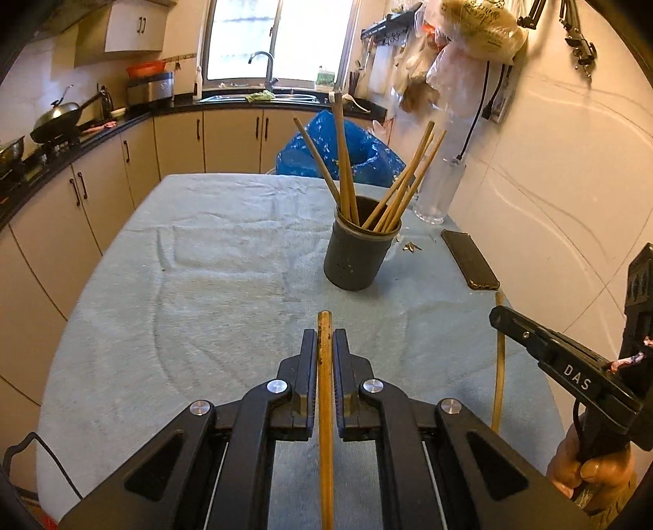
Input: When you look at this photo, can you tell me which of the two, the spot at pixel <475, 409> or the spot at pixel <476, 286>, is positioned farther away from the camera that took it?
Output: the spot at pixel <476, 286>
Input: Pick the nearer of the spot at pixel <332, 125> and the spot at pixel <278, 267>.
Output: the spot at pixel <278, 267>
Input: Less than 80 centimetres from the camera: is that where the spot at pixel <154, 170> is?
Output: nope
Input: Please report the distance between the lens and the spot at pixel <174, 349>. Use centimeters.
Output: 23 centimetres
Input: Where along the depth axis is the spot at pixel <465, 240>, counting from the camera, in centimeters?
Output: 48 centimetres
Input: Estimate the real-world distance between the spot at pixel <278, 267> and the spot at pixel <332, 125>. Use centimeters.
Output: 63 centimetres
